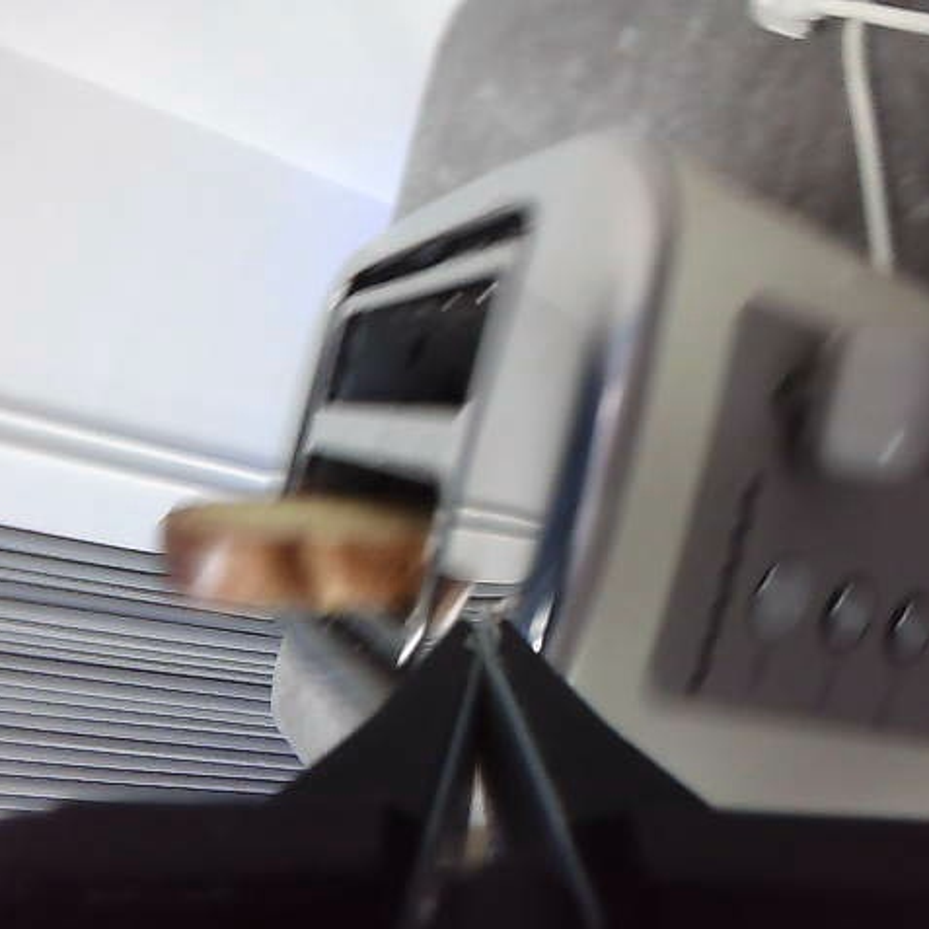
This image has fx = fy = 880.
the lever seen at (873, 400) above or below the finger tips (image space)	Above.
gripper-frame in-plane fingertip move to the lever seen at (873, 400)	7.5 cm right, then 2.1 cm up.
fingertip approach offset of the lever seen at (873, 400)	5.3 cm.
